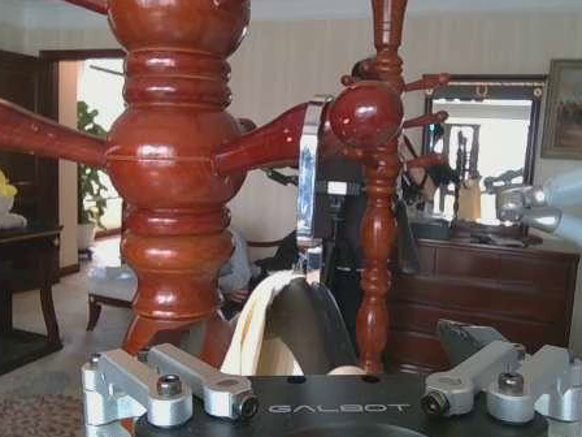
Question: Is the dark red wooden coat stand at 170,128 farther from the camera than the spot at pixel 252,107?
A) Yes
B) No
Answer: B

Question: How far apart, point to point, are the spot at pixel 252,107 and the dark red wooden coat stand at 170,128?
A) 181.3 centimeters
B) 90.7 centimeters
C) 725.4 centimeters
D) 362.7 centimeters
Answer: D

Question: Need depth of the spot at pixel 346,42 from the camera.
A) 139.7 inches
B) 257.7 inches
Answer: A

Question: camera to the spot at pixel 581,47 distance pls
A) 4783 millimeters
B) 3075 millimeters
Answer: B

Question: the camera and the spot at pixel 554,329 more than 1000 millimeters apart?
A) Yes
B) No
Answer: A

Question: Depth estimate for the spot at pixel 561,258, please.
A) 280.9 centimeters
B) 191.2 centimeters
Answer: A

